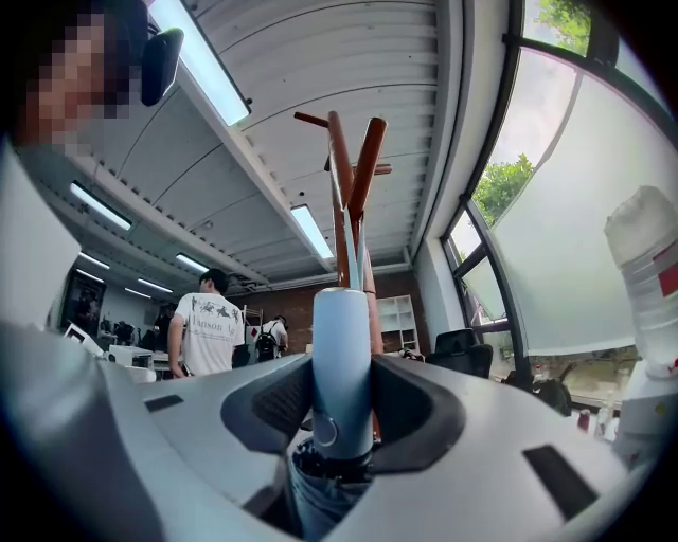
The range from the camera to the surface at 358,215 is 0.16 metres.
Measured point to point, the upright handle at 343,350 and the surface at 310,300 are 3.87 metres apart.
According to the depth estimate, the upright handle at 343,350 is 0.08 metres from the camera.
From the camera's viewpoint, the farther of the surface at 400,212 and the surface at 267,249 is the surface at 267,249.
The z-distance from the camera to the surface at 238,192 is 1.70 metres.
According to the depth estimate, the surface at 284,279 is 4.09 metres from the camera.
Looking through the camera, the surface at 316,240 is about 2.26 metres away.
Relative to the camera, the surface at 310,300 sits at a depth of 3.82 metres.
